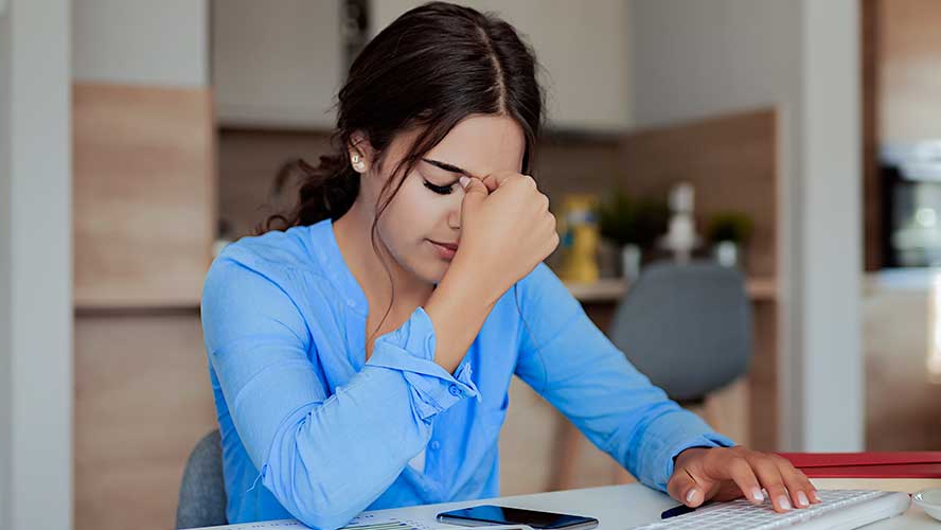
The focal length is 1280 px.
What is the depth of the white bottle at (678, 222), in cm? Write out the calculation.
Endpoints: (689, 182), (676, 260)
Physical size ≈ 22.2 cm
Size in the image = √((689 - 676)² + (260 - 182)²) = 79 px
Depth = focal length · physical size / size in the image = 1280 · 22.2 / 79 = 359.7 cm
